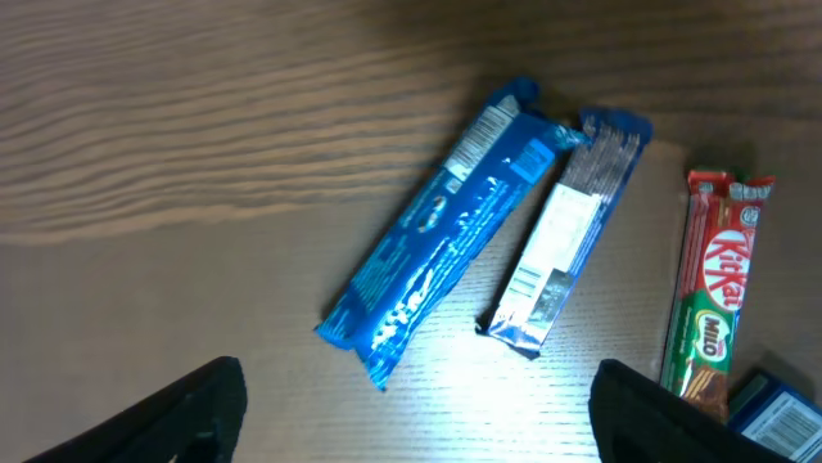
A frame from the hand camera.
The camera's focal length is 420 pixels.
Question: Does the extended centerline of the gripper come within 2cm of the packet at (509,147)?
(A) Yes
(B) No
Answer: (B)

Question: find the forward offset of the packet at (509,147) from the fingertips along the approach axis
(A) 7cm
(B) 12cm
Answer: (B)

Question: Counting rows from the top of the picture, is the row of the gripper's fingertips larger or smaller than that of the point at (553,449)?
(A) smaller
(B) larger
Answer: (A)

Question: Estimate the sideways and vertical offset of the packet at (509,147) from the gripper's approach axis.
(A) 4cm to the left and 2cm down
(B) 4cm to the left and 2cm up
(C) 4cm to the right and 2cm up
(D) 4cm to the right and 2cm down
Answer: (C)

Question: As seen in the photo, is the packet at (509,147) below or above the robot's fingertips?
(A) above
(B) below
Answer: (A)

